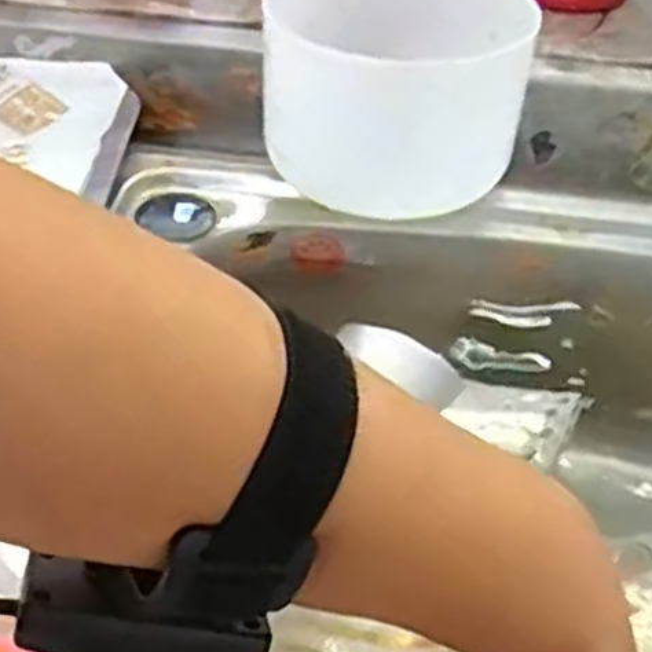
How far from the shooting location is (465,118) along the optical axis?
414 mm

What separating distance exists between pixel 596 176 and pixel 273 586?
15.20 inches

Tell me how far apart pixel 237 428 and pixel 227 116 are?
37.2 centimetres

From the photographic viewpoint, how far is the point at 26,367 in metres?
0.186

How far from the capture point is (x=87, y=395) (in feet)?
0.636

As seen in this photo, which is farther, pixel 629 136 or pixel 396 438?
pixel 629 136

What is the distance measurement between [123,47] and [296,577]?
383 mm

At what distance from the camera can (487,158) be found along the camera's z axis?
0.441 metres

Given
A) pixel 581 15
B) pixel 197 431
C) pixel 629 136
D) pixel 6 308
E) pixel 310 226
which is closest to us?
pixel 6 308

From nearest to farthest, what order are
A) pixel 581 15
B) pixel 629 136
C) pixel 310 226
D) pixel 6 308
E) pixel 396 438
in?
pixel 6 308 → pixel 396 438 → pixel 310 226 → pixel 629 136 → pixel 581 15

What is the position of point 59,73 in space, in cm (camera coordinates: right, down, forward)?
(-14.7, -13.9, 53.5)

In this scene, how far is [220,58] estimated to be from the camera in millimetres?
528

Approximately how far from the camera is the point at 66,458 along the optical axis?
19.6 cm

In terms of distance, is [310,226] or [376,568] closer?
[376,568]

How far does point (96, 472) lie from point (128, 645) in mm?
90

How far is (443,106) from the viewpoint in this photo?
40.1 cm

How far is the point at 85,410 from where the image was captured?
0.194 m

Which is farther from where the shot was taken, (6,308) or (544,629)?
(544,629)

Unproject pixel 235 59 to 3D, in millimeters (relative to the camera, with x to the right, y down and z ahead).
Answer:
(-49, -144, 529)

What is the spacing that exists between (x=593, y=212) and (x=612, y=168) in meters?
0.076

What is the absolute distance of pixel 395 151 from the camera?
41.2 cm

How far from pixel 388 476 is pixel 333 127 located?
0.741 feet

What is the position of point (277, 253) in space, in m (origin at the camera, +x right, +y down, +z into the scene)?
(-0.024, -0.036, 0.478)
